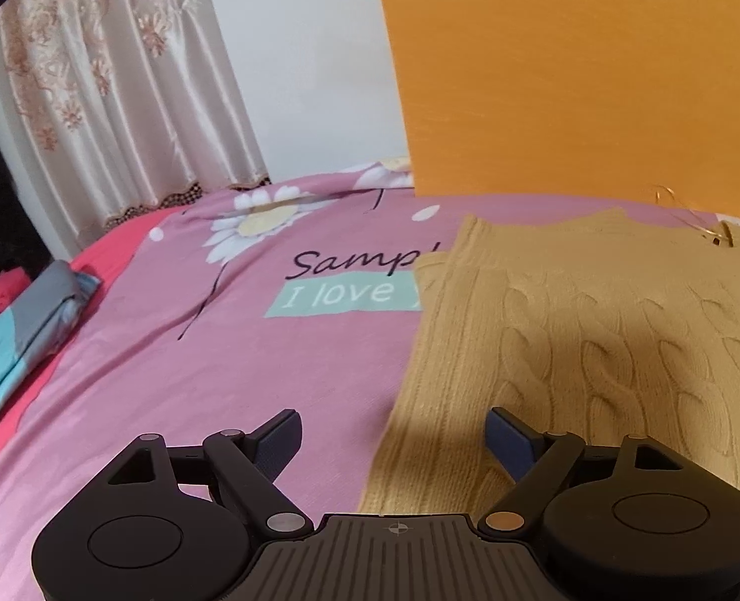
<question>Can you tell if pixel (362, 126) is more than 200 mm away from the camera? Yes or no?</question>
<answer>Yes.</answer>
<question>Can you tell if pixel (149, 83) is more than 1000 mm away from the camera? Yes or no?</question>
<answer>No.</answer>
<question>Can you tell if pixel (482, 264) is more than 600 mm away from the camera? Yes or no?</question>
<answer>No.</answer>
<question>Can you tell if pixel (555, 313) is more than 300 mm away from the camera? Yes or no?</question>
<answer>No.</answer>
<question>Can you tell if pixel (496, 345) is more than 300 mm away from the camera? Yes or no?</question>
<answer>No.</answer>
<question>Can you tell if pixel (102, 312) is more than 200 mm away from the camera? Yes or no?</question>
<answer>Yes.</answer>
